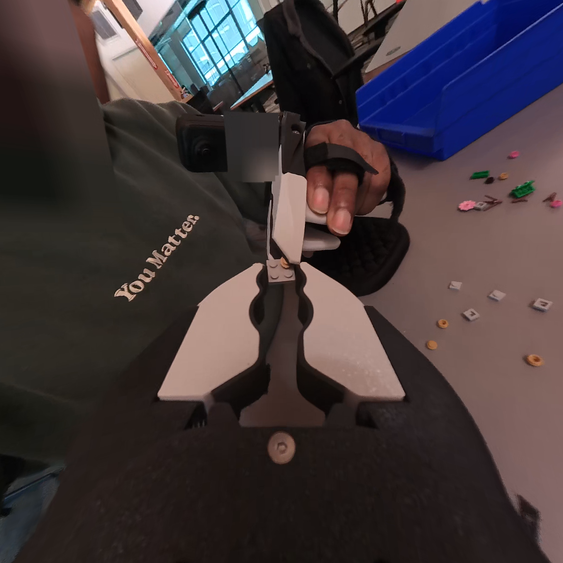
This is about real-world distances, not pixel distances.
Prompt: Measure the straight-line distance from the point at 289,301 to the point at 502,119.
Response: 15.7 in.

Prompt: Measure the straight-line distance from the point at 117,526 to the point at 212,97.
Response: 219.1 in.

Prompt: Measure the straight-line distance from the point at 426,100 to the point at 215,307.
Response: 24.1 in.

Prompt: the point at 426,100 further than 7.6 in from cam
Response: Yes.

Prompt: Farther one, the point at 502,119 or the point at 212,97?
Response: The point at 212,97.

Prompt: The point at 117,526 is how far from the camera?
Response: 1.6 in.

